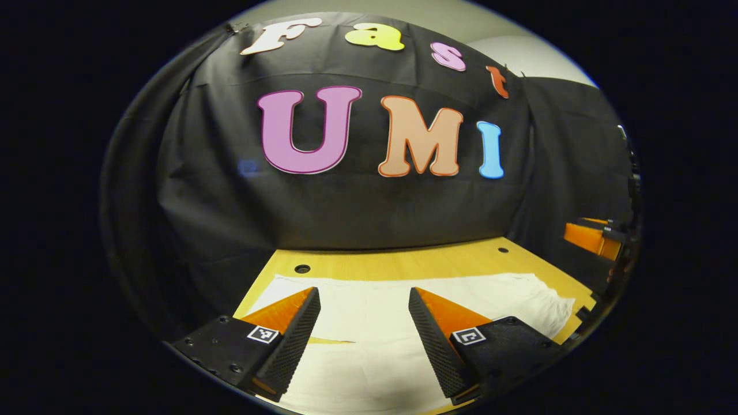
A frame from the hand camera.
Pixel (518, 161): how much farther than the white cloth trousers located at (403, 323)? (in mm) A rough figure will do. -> 266
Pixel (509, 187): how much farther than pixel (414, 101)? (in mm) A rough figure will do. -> 139
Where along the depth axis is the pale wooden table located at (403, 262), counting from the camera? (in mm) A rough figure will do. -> 579
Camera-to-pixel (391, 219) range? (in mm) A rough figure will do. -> 620
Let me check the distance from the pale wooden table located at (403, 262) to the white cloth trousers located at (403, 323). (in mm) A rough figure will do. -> 278
